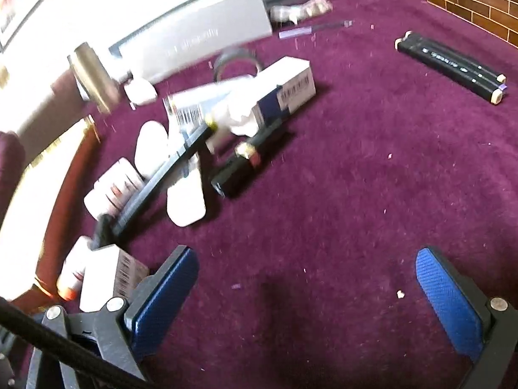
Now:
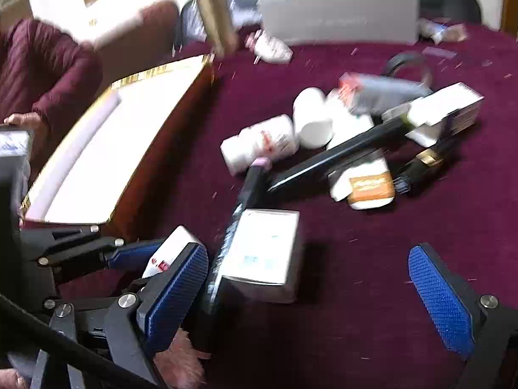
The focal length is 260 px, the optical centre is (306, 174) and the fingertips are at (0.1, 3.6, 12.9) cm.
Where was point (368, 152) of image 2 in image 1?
[183, 168]
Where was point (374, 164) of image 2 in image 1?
[190, 177]
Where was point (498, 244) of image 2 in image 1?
[339, 217]
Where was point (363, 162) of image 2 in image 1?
[183, 178]
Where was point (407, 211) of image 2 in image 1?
[230, 212]
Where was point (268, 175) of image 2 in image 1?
[116, 219]
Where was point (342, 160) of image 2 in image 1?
[162, 185]
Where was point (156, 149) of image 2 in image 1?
[57, 217]
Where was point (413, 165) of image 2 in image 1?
[233, 163]
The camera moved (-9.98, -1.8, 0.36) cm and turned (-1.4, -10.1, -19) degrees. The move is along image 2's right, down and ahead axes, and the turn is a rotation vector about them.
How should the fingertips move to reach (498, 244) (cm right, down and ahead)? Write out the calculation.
Same point in image 1: (339, 217)
Lens distortion: too large to triangulate
Estimated depth ≈ 14.3 cm
Right of the camera ≈ 13.7 cm
Down from the camera ≈ 5.0 cm
Offset = (right, down, depth) - fingertips = (13.7, 5.0, 14.3) - (0.1, 3.6, 12.9) = (13.6, 1.4, 1.4) cm
Is that point where the fingertips would close? no
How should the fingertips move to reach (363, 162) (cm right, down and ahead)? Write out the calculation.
Same point in image 1: (183, 178)
Lens distortion: too large to triangulate
Estimated depth ≈ 19.3 cm
Right of the camera = (x - centre x) × depth / focal length = (363 - 306) × 19.3 / 260 = 4.2 cm
Down from the camera = (y - centre y) × depth / focal length = (162 - 174) × 19.3 / 260 = -0.9 cm
Offset = (right, down, depth) - fingertips = (4.2, -0.9, 19.3) - (0.1, 3.6, 12.9) = (4.1, -4.5, 6.4) cm
Is that point where the fingertips would close? no
